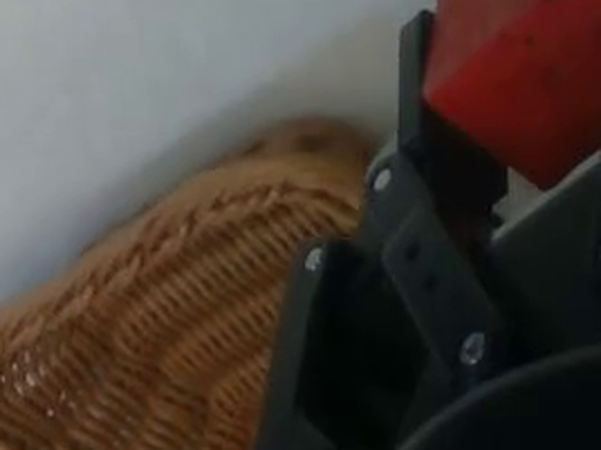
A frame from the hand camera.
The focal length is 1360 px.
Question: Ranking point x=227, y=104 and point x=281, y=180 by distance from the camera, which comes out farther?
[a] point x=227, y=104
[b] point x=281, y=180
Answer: [a] point x=227, y=104

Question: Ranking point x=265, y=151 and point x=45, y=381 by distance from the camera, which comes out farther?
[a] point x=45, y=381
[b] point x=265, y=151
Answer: [a] point x=45, y=381

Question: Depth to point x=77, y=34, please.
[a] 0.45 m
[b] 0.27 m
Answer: [a] 0.45 m

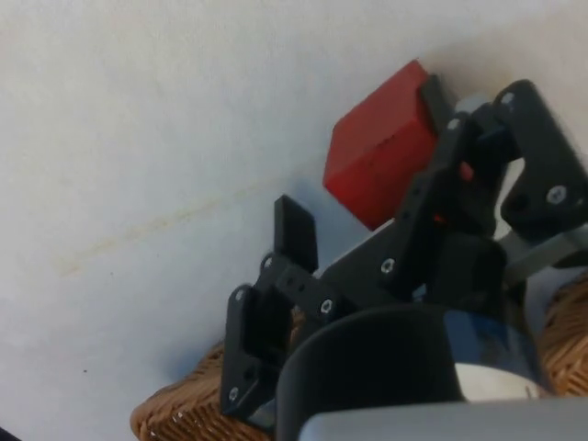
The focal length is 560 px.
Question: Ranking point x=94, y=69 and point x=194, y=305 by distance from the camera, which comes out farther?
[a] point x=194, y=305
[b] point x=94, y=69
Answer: [a] point x=194, y=305

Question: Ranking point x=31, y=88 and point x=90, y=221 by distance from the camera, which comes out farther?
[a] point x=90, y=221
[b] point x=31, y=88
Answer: [a] point x=90, y=221

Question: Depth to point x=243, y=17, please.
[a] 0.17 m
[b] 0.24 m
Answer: [b] 0.24 m

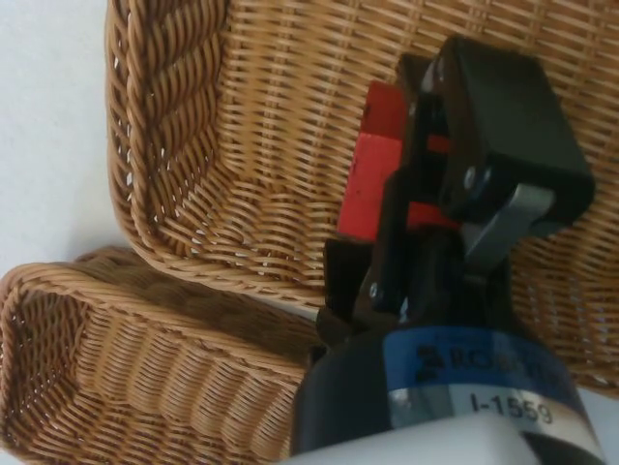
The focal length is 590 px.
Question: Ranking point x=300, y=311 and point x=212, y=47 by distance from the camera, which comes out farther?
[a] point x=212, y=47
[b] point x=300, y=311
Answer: [b] point x=300, y=311

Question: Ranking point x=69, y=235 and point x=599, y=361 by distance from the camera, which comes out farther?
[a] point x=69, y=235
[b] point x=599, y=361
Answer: [a] point x=69, y=235

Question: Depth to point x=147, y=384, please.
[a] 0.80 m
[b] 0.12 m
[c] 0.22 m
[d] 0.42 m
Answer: [d] 0.42 m

